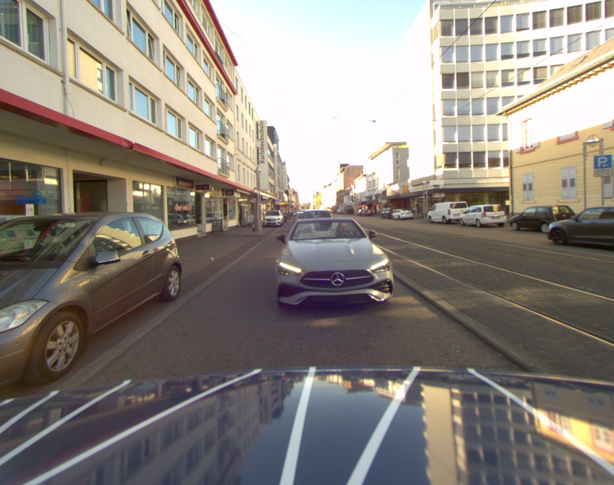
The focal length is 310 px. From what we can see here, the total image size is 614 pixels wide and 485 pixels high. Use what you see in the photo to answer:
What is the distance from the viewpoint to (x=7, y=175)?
27.2 feet

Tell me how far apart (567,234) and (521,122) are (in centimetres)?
1582

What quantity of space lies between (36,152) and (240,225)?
74.1 feet

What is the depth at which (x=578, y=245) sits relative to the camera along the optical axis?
1064 cm

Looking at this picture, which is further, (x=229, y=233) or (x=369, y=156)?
(x=369, y=156)

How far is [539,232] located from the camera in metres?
17.2

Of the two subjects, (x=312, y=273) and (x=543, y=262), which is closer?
(x=312, y=273)

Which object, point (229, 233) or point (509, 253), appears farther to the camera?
point (229, 233)

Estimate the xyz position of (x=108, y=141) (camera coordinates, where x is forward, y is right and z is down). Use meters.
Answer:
(7.52, -4.91, -2.52)

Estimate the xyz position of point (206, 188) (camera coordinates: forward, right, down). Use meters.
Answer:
(18.16, -5.92, -3.21)

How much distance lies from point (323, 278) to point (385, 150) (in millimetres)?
66935

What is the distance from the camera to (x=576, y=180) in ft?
59.5

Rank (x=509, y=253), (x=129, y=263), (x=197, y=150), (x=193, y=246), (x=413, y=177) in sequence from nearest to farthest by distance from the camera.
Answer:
1. (x=129, y=263)
2. (x=509, y=253)
3. (x=193, y=246)
4. (x=197, y=150)
5. (x=413, y=177)

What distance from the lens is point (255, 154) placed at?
40.6 meters

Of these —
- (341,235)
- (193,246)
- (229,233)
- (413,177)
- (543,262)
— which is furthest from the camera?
(413,177)

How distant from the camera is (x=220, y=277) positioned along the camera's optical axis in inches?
319

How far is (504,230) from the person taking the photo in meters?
19.2

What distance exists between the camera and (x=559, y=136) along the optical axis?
19.0 m

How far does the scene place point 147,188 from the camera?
46.6ft

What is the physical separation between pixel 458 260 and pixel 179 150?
14.1m

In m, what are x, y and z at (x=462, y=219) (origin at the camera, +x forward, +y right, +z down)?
(24.67, 12.58, -1.90)

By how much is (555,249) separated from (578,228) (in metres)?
1.04

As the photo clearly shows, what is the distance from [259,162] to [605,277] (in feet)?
135
